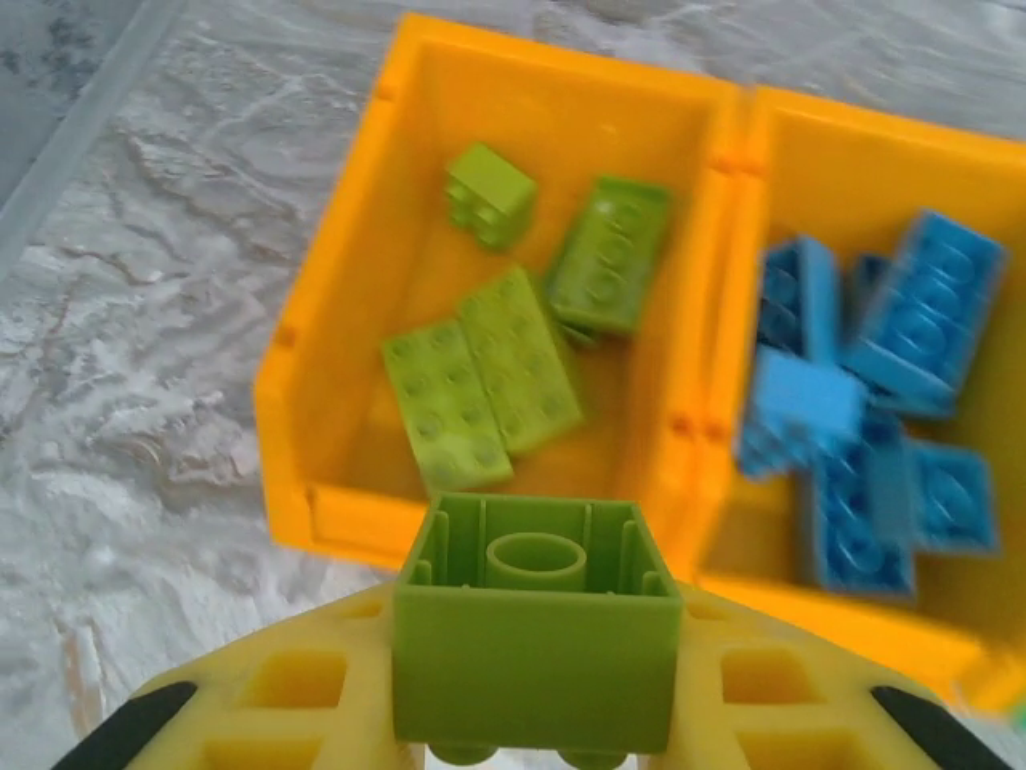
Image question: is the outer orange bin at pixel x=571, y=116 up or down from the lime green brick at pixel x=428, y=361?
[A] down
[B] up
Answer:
B
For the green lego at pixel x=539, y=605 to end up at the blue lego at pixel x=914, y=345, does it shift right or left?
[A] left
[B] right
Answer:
B
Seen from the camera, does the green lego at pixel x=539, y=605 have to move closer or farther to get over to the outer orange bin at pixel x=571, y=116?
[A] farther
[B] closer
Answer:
A
